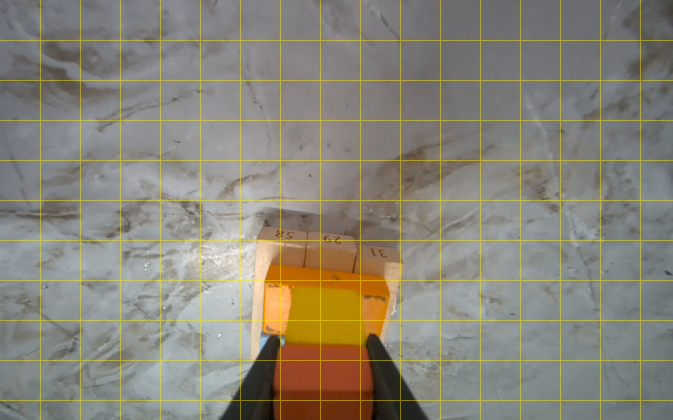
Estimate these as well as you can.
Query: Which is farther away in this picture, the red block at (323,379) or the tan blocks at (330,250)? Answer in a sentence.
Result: Of the red block at (323,379) and the tan blocks at (330,250), the more remote from the camera is the tan blocks.
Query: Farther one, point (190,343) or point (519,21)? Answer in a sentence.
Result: Measured from the camera, the farther of point (190,343) and point (519,21) is point (190,343).
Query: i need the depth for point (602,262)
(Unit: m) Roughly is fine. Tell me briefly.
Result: The distance from the camera to point (602,262) is 0.15 m.
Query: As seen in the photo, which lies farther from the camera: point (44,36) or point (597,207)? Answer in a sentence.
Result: Comparing point (597,207) and point (44,36), the more distant object is point (597,207).
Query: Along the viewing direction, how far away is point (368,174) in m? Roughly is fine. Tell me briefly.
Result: The distance from the camera to point (368,174) is 0.13 m.
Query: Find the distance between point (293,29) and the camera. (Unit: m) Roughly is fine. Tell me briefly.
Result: The camera is separated from point (293,29) by 0.10 m.
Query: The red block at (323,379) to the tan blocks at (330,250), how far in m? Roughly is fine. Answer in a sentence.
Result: The direct distance between the red block at (323,379) and the tan blocks at (330,250) works out to 0.06 m.
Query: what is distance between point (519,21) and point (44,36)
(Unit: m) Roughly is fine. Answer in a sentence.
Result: A string stretched from point (519,21) to point (44,36) would measure 0.20 m.
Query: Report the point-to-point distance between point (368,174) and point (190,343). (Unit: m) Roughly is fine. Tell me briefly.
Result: The distance from point (368,174) to point (190,343) is 0.15 m.
